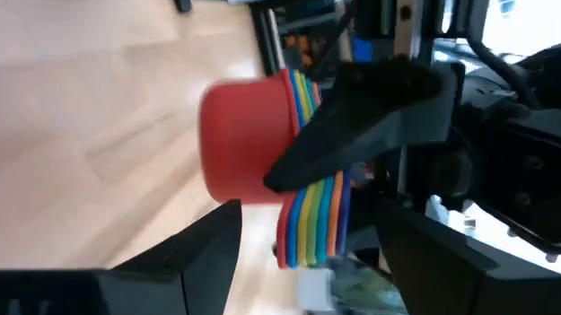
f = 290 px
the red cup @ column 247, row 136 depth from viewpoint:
0.135 m
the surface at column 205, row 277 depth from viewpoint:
0.069 m
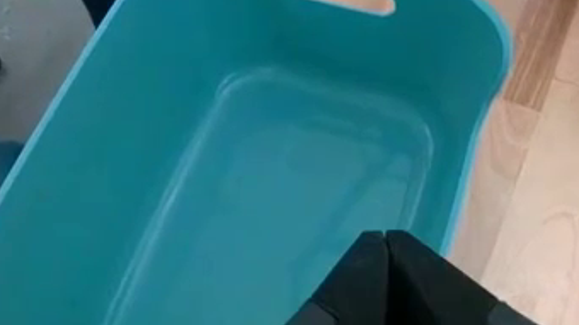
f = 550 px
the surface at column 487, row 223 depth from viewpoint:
0.240 m
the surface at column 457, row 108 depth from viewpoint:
0.235 m
